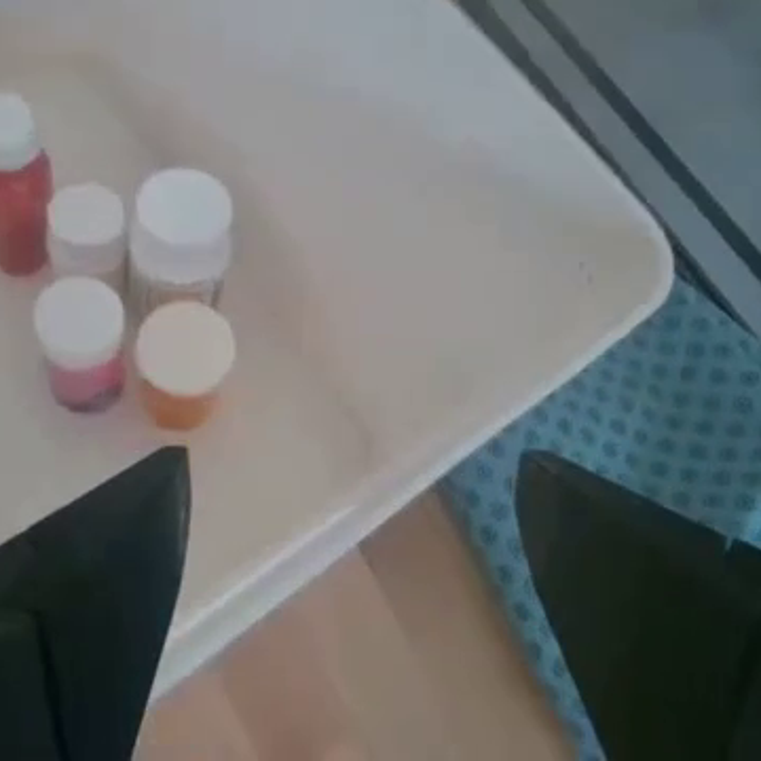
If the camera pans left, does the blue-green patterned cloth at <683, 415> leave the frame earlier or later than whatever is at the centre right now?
Earlier
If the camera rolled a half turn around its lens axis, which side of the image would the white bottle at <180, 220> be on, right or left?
Right
